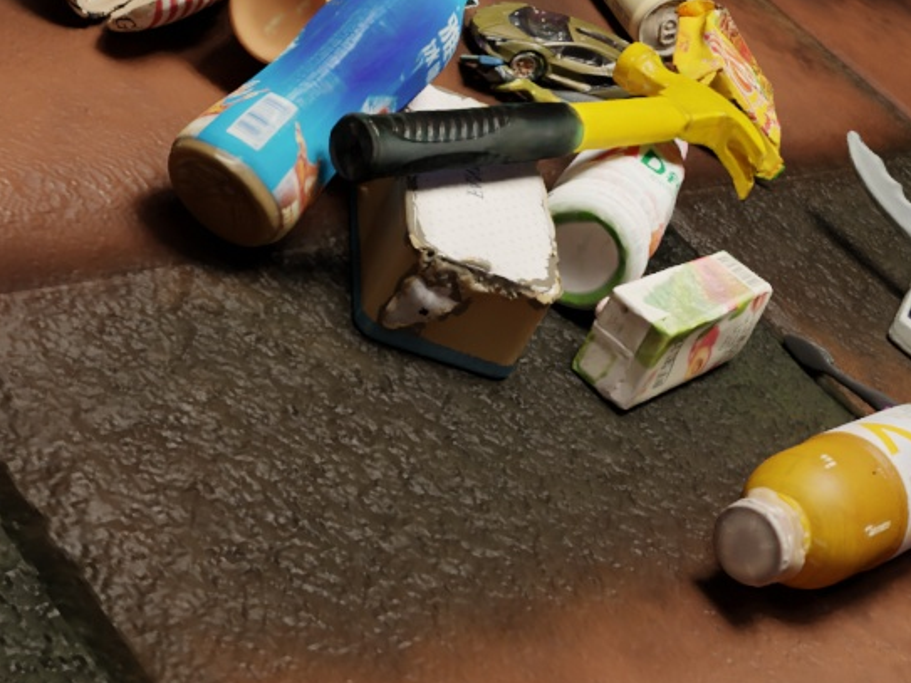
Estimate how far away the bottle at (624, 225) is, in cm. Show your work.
Edges: (592, 152), (592, 309)
Real span ≈ 9.1 cm
Span in the image = 309 − 152 = 157 px
Focal length ≈ 1540 px
Distance from the camera = focal length × real span ÷ span in the image = 1540 × 9.1 ÷ 157 = 89.3 cm
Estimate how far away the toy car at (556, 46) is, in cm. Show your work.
Edges: (464, 34), (631, 43)
Real span ≈ 11.5 cm
Span in the image = √((631 − 464)² + (43 − 34)²) = 167 px
Distance from the camera = focal length × real span ÷ span in the image = 1540 × 11.5 ÷ 167 = 106.0 cm
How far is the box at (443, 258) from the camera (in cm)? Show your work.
Edges: (487, 166), (489, 377)
Real span ≈ 10.7 cm
Span in the image = √((489 − 487)² + (377 − 166)²) = 211 px
Distance from the camera = focal length × real span ÷ span in the image = 1540 × 10.7 ÷ 211 = 78.1 cm
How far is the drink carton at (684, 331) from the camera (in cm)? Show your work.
Edges: (575, 371), (767, 282)
Real span ≈ 11.2 cm
Span in the image = √((767 − 575)² + (371 − 282)²) = 212 px
Distance from the camera = focal length × real span ÷ span in the image = 1540 × 11.2 ÷ 212 = 81.4 cm
